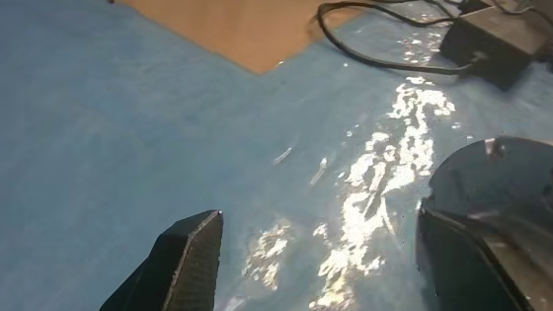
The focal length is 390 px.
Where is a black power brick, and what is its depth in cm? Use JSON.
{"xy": [505, 39], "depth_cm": 41.6}
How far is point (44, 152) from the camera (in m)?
0.193
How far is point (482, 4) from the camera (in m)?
0.523
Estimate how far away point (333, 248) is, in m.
0.198
